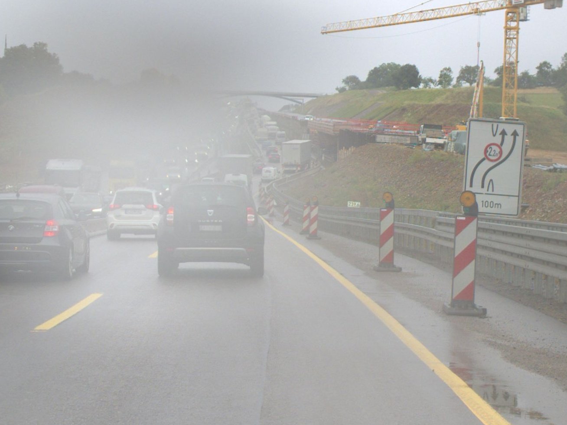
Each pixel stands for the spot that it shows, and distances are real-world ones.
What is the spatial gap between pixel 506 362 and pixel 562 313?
35.0 inches

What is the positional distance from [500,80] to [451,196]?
4.93 feet

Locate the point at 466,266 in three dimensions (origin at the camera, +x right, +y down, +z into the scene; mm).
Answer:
(2194, 646, 17819)

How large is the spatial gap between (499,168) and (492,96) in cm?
1349

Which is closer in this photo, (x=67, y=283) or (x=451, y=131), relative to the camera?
(x=451, y=131)

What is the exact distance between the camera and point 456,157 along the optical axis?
18086mm

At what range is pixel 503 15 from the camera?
17863 mm

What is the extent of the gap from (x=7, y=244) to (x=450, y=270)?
758cm

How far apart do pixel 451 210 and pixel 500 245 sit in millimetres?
733

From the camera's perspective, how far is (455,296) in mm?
18076

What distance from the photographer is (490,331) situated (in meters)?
18.0

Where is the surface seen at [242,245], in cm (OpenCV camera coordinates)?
(-67, 53, 2419)

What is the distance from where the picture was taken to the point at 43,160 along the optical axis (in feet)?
73.8

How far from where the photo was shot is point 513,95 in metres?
17.9

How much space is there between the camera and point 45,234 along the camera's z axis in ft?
73.8

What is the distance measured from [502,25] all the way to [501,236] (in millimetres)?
2532

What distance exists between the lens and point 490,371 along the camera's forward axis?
18.0m

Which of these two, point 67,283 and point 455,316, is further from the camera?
point 67,283

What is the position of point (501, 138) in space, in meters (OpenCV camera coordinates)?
(4.61, -1.55, 31.42)

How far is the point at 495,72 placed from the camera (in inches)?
708
